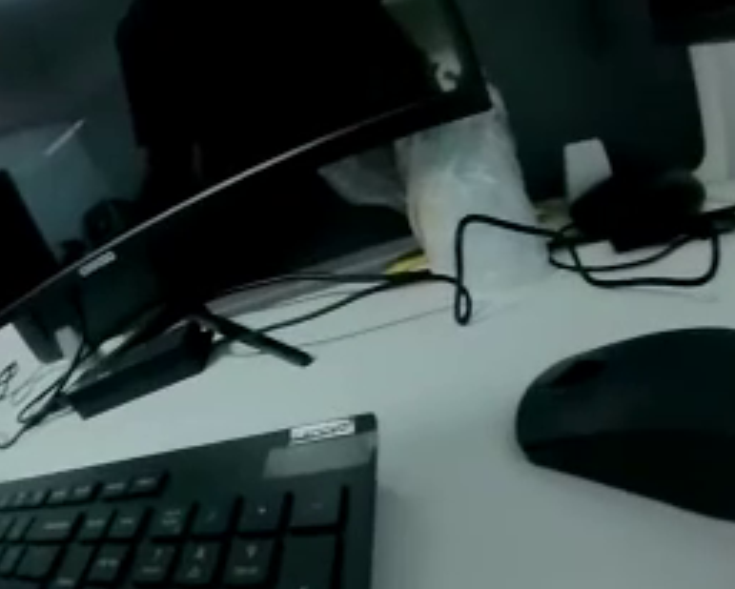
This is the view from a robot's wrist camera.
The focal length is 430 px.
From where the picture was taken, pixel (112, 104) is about 0.28m away.
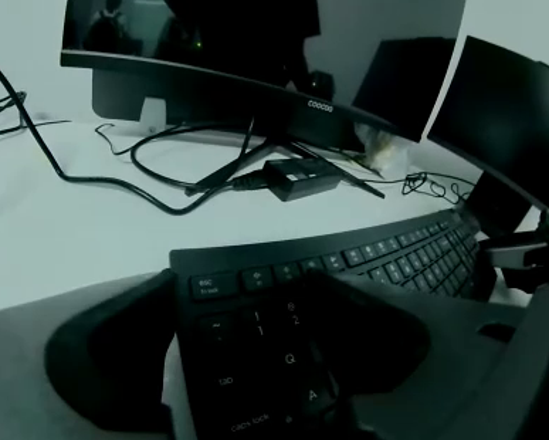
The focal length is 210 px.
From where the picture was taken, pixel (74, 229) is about 0.12m away.
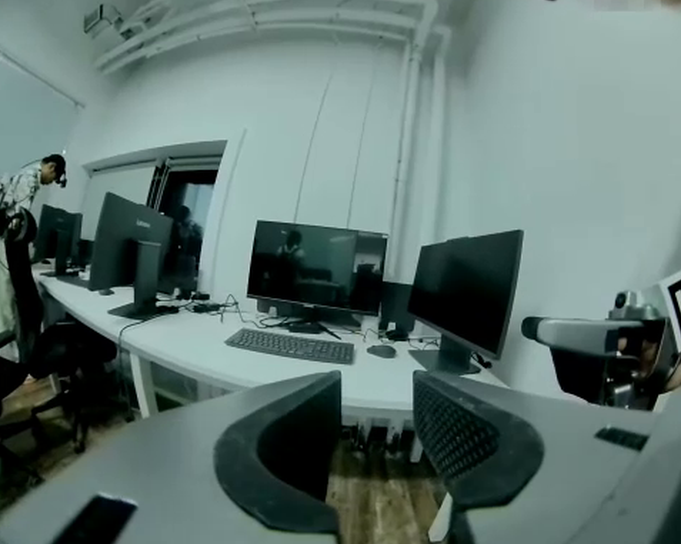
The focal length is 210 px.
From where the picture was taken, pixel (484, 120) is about 0.92m away.
